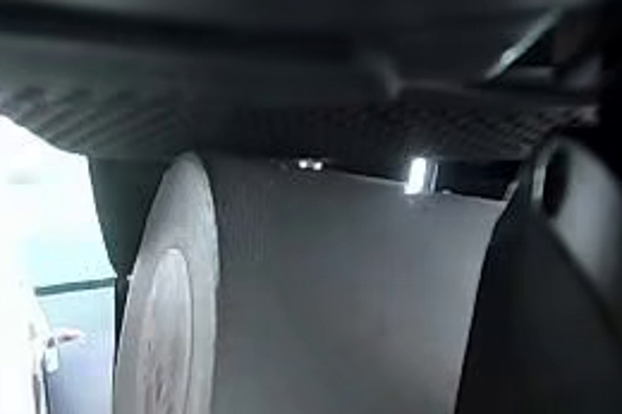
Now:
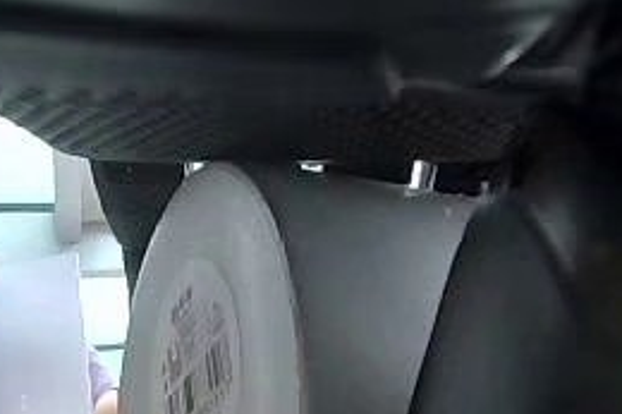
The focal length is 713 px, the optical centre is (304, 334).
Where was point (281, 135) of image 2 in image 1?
on the gripper
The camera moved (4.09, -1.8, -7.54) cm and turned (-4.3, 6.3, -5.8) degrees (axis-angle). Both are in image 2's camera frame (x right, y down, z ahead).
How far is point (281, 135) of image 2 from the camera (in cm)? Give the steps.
Same point in image 1: it moves with the camera, so can't triangulate
Depth ≈ 7.2 cm
